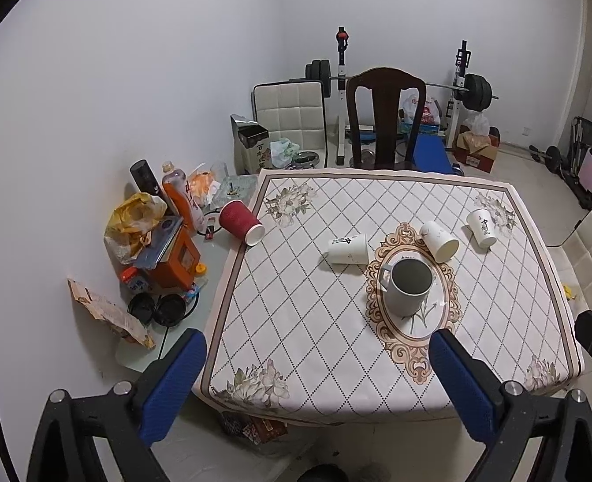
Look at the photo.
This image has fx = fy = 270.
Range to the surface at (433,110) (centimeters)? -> Around 183.0 cm
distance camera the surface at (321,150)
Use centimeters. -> Around 151.0 cm
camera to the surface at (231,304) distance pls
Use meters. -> Around 0.582 m
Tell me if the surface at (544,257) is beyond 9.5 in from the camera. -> Yes
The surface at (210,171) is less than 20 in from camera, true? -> No
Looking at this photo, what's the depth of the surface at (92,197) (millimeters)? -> Around 488 mm
